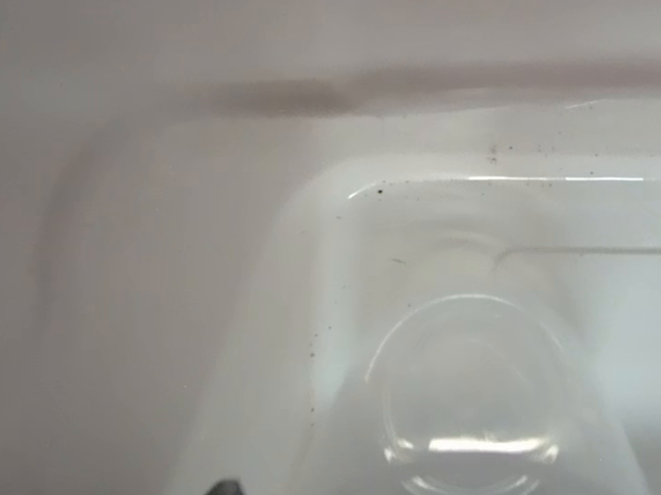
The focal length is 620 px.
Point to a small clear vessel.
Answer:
(472, 407)

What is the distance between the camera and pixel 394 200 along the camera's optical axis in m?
0.18

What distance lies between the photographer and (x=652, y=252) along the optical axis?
16.4cm

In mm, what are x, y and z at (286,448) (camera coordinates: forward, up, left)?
(204, -55, 11)

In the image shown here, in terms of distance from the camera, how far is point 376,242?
0.614 ft

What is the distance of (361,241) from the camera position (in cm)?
18.9

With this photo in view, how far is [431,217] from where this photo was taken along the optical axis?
0.595 ft

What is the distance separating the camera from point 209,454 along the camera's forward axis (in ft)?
0.69

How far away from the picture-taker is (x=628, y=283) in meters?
0.17

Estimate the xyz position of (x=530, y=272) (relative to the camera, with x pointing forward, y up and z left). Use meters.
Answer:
(0.175, -0.007, -0.058)

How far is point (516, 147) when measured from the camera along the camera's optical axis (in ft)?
0.56

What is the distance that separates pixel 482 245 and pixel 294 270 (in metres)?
0.06
